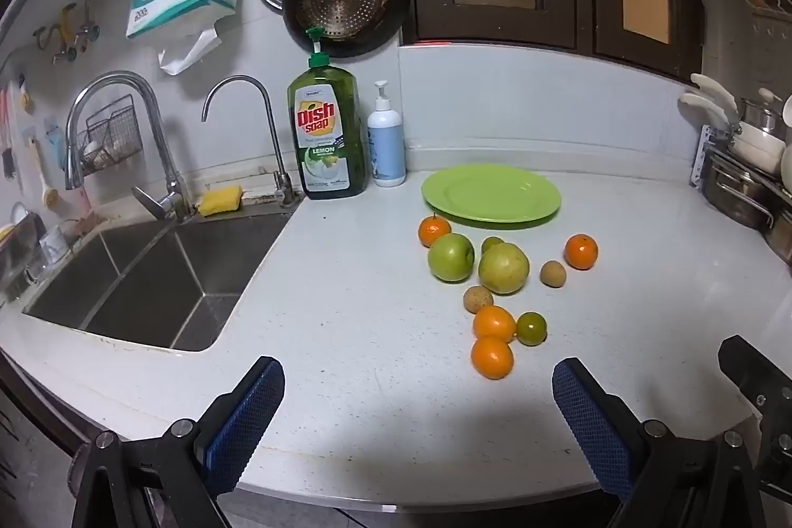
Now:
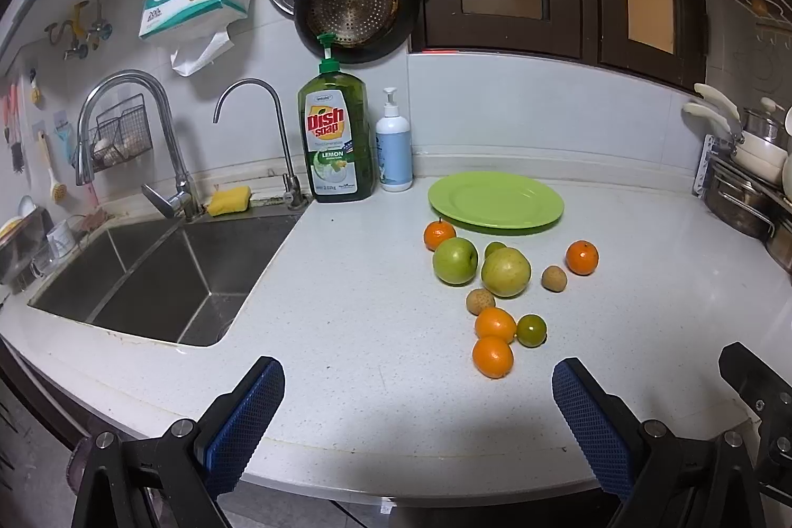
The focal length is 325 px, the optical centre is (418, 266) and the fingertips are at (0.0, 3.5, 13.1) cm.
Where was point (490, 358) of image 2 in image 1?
[489, 359]
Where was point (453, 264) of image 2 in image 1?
[449, 261]
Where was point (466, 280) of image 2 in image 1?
[462, 277]
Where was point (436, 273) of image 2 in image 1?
[432, 270]
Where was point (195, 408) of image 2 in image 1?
[193, 411]
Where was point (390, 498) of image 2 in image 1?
[389, 506]
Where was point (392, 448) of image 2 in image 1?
[390, 455]
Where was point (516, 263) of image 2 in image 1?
[514, 259]
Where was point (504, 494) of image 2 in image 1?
[507, 500]
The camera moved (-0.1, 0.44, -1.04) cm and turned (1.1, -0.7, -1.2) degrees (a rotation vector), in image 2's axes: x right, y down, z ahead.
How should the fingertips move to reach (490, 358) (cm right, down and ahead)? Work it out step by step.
In image 1: (489, 359)
Lens distortion: small
Without the rotation = (489, 359) rotated by (-1.1, 0.7, 1.2) degrees = (492, 368)
Parallax in y = 368 - 358 = 10 px
Pixels from centre = 368 - 266 = 102 px
Depth = (focal length * move down - pixels from centre * move ahead) / parallax = (325 * 0.44 - 102 * (-1.04)) / 10 = (143 - (-106.08)) / 10 = 249.08 / 10 = 24.9 cm
Right of the camera ~ 5.8 cm
Down from the camera ~ 7.3 cm
From the fingertips = (right, down, depth) - fingertips = (5.8, 7.3, 24.9) - (0.0, 3.5, 13.1) = (5.8, 3.8, 11.8) cm
If I closed now, would that point be between the fingertips? no
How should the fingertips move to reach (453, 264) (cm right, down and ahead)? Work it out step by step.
In image 1: (449, 261)
Lens distortion: small
Without the rotation = (449, 261) rotated by (-1.1, 0.7, 1.2) degrees = (453, 268)
Parallax in y = 268 - 264 = 4 px, too small to triangulate
Depth ~ 33.3 cm
Right of the camera = (x - centre x) * depth / focal length = (453 - 418) * 33.3 / 325 = 3.6 cm
Down from the camera = (y - centre y) * depth / focal length = (264 - 266) * 33.3 / 325 = -0.2 cm
From the fingertips = (right, down, depth) - fingertips = (3.6, -0.2, 33.3) - (0.0, 3.5, 13.1) = (3.6, -3.7, 20.2) cm
If I closed now, would that point be between the fingertips? no
